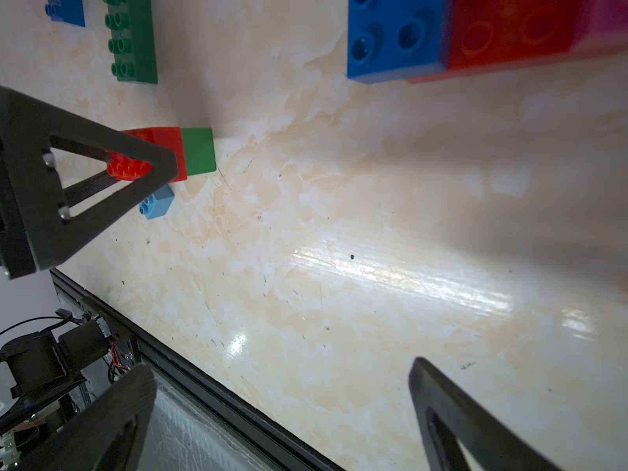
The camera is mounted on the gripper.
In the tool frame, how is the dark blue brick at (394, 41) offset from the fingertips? Right by 37 mm / up by 101 mm / forward by 42 mm.
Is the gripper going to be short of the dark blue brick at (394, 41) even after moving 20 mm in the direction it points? Yep.
